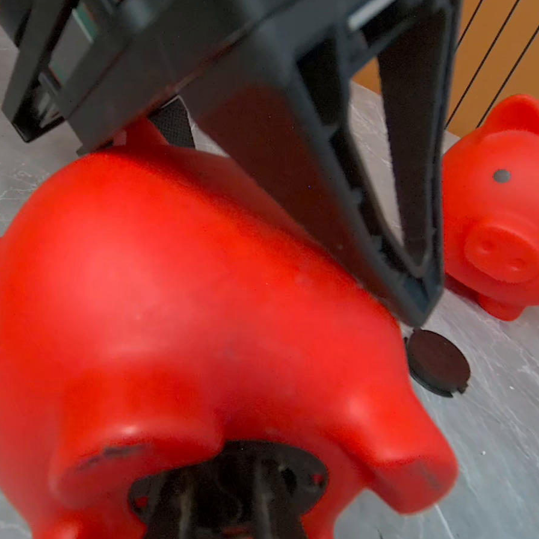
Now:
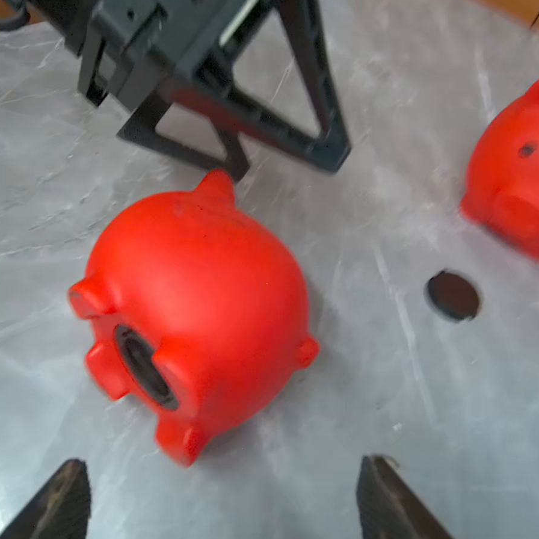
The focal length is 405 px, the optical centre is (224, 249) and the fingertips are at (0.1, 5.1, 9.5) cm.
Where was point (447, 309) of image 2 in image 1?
[433, 379]
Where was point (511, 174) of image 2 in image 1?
[484, 206]
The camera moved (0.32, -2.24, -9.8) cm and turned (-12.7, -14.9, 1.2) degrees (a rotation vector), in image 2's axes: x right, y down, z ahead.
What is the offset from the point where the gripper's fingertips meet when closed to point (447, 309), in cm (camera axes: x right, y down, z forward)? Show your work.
In image 1: (433, 379)
Lens distortion: small
Corrected for the turn = (433, 379) rotated by (12.7, 14.9, -1.2) degrees = (578, 294)
Disparity in x = 578 − 447 = 131 px
Pixels from centre = 578 − 224 = 354 px
Depth = (focal length × move right − pixels from centre × move ahead) / disparity = (405 × 0.32 − 354 × (-9.8)) / 131 = (129.6 − (-3469.2)) / 131 = 3598.8 / 131 = 27.5 cm
Right of the camera ≈ 15.2 cm
Down from the camera ≈ 3.8 cm
From the fingertips = (right, down, depth) − fingertips = (15.2, 3.8, 27.5) − (0.1, 5.1, 9.5) = (15.1, -1.3, 18.0) cm
If I closed now, would that point be between the fingertips? no
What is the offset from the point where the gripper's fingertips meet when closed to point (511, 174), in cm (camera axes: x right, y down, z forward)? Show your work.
In image 1: (484, 206)
Lens distortion: small
Corrected for the turn = (484, 206) rotated by (12.7, 14.9, -1.2) degrees = (690, 78)
Disparity in x = 690 − 511 = 179 px
Pixels from centre = 690 − 224 = 466 px
Depth = (focal length × move right − pixels from centre × move ahead) / disparity = (405 × 0.32 − 466 × (-9.8)) / 179 = (129.6 − (-4566.8)) / 179 = 4696.4 / 179 = 26.2 cm
Right of the camera ≈ 18.5 cm
Down from the camera ≈ -4.5 cm
From the fingertips = (right, down, depth) − fingertips = (18.5, -4.5, 26.2) − (0.1, 5.1, 9.5) = (18.4, -9.6, 16.7) cm
If I closed now, would that point be between the fingertips? no
